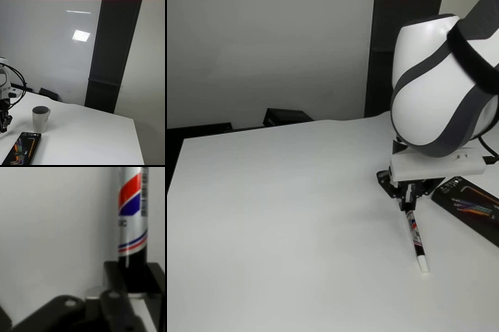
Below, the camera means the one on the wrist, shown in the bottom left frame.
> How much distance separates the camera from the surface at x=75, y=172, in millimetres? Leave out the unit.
186
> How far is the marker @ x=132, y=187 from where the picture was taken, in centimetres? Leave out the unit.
16.2
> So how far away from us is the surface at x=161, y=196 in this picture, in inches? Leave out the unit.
7.3
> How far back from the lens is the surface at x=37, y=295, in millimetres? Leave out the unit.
212
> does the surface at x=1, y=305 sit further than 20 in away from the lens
No.
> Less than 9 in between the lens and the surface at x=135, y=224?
Yes.
